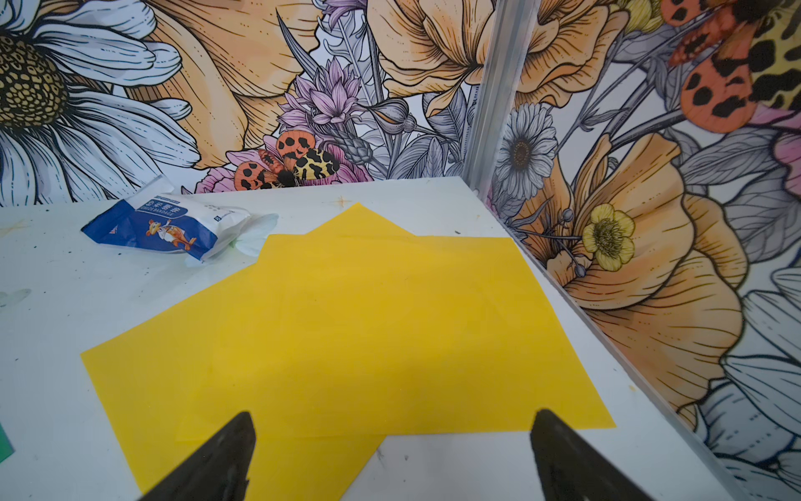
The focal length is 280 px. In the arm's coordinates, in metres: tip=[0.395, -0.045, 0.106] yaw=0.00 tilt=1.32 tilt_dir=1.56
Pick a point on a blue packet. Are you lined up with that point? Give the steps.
Blue packet: at (154, 221)
Where the gripper would land if it went straight down: (389, 498)
Gap right in the picture ≈ -0.243 m
Gap up in the picture ≈ 0.200 m
Picture right, in the arm's axes = (cos(yaw), sin(yaw)) = (cos(0.00), sin(0.00)) = (1.000, 0.000)
Picture up, in the arm's axes = (-sin(yaw), cos(yaw)) = (0.000, 1.000)
Move = gap right · picture right + gap up · picture up = -0.243 · (1.000, 0.000) + 0.200 · (0.000, 1.000) = (-0.243, 0.200) m
New position = tip + move = (0.395, -0.045) + (-0.243, 0.200) = (0.152, 0.155) m
Length of the move = √((-0.243)² + 0.200²) = 0.315 m
Lined up (within 0.02 m)? 0.315 ≥ 0.02, so no
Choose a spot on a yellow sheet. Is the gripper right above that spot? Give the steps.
Yellow sheet: at (376, 331)
Where the gripper would land if it went straight down: (389, 498)
Gap right in the picture ≈ -0.013 m
Gap up in the picture ≈ 0.108 m
Picture right, in the arm's axes = (cos(yaw), sin(yaw)) = (cos(0.00), sin(0.00)) = (1.000, 0.000)
Picture up, in the arm's axes = (-sin(yaw), cos(yaw)) = (0.000, 1.000)
Move = gap right · picture right + gap up · picture up = -0.013 · (1.000, 0.000) + 0.108 · (0.000, 1.000) = (-0.013, 0.108) m
New position = tip + move = (0.395, -0.045) + (-0.013, 0.108) = (0.382, 0.063) m
Length of the move = √((-0.013)² + 0.108²) = 0.109 m
Lined up (within 0.02 m)? 0.109 ≥ 0.02, so no
